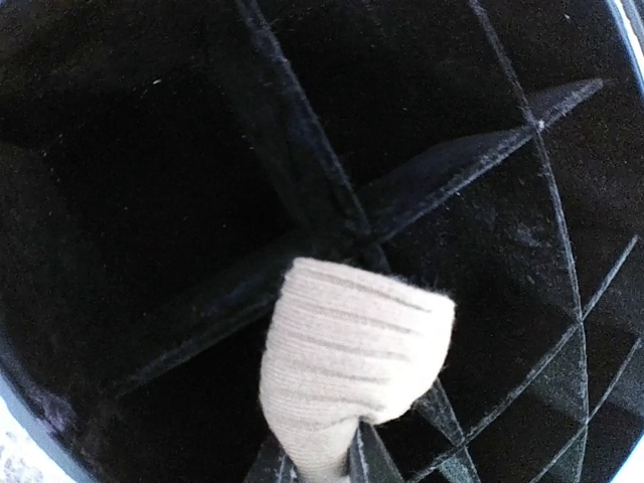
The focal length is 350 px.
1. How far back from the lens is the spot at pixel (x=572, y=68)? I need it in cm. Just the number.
11.9
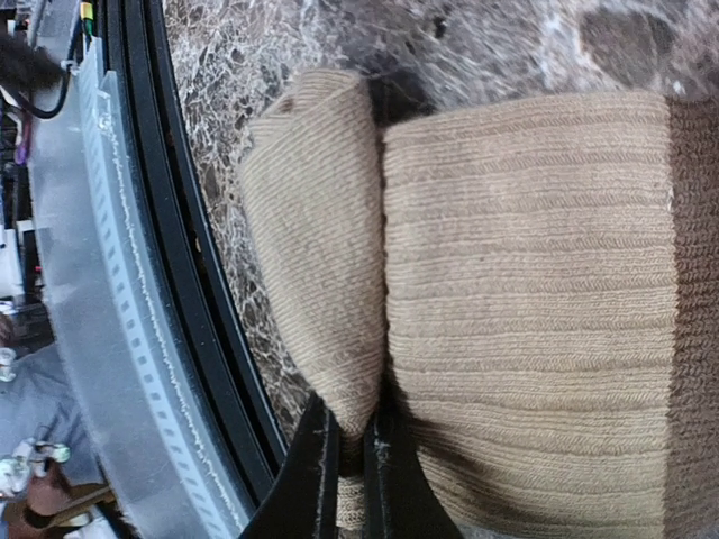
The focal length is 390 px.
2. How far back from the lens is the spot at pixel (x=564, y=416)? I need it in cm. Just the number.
5.2
